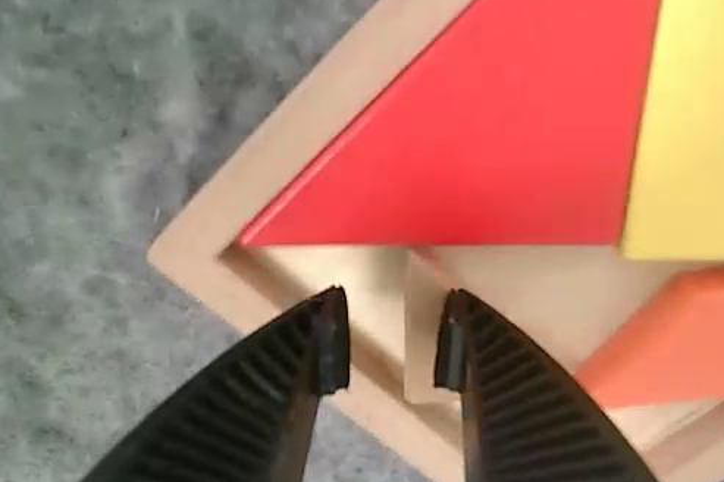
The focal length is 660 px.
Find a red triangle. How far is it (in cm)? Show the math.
Location: (500, 140)
Endpoints: (446, 31), (624, 210)
Size in pixels = sqrt((624 - 446)**2 + (210 - 31)**2) = 252 px
Actual size ~ 4.4 cm
Distance from the camera = focal length * actual size / size in pixels = 660 * 4.4 / 252 = 11.5 cm
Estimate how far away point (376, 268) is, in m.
0.13
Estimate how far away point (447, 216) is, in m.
0.12
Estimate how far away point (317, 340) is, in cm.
10.7
